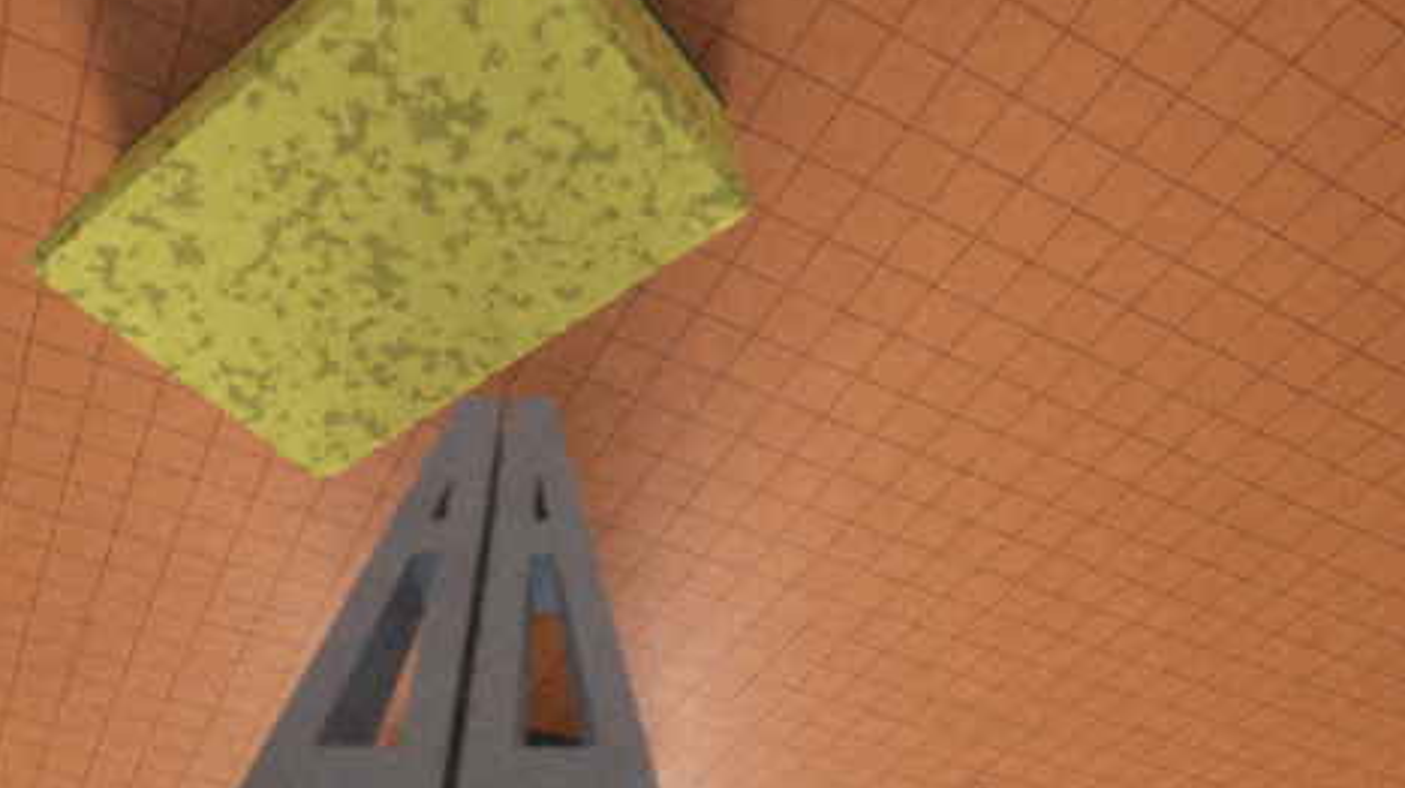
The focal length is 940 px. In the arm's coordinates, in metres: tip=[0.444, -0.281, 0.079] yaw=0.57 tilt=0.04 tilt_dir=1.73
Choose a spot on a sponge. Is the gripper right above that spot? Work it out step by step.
Sponge: at (410, 169)
Spot straight below the gripper: (531, 182)
Gap right in the picture ≈ -0.018 m
Gap up in the picture ≈ 0.002 m
Picture right, in the arm's axes = (cos(yaw), sin(yaw)) = (cos(0.57), sin(0.57)) = (0.842, 0.540)
Picture up, in the arm's axes = (-sin(yaw), cos(yaw)) = (-0.540, 0.842)
Move = gap right · picture right + gap up · picture up = -0.018 · (0.842, 0.540) + 0.002 · (-0.540, 0.842) = (-0.016, -0.008) m
Goal = tip + move = (0.444, -0.281) + (-0.016, -0.008) = (0.428, -0.289) m
Length of the move = √((-0.016)² + (-0.008)²) = 0.018 m
Lined up (within 0.02 m)? 0.018 < 0.02, so yes
